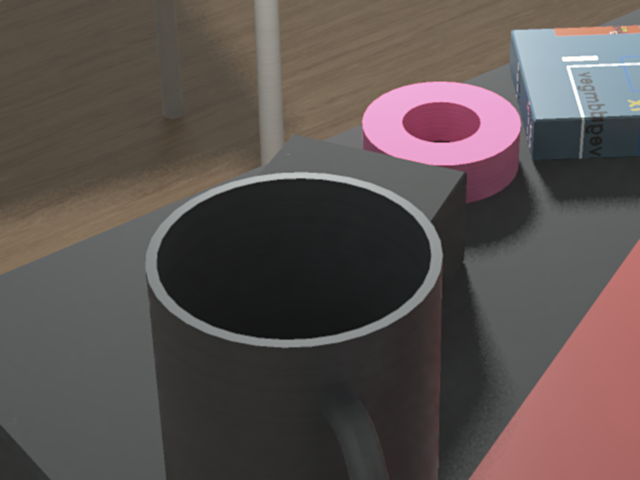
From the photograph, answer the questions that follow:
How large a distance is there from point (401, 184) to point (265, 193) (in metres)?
0.133

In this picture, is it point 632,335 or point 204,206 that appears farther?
point 632,335

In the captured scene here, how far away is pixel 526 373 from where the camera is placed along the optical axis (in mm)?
628

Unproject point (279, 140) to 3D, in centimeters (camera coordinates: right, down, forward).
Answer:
(-4.7, -11.5, 207.2)

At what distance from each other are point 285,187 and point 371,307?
4.8 cm

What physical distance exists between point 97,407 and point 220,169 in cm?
174.3

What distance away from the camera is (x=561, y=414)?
0.610m

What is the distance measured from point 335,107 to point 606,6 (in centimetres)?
49.3

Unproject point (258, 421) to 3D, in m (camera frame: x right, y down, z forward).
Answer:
(-0.016, 0.048, 0.479)

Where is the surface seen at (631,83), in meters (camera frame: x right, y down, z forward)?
(0.130, -0.065, 0.749)

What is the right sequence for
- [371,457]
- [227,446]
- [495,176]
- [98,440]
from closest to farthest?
[371,457] → [227,446] → [98,440] → [495,176]

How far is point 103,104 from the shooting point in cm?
249.6

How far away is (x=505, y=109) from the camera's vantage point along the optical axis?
2.415ft

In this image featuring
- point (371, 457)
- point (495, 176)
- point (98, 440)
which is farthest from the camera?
point (495, 176)

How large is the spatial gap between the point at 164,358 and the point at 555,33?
34.9 cm

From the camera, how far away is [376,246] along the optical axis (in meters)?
0.531

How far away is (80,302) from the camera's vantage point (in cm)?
66.8

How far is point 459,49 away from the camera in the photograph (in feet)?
8.525

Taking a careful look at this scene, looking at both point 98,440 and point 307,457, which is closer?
point 307,457

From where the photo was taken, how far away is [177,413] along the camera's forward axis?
49.8 cm

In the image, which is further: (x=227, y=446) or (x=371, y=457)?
(x=227, y=446)

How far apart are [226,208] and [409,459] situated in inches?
3.57

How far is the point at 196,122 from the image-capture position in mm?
2451
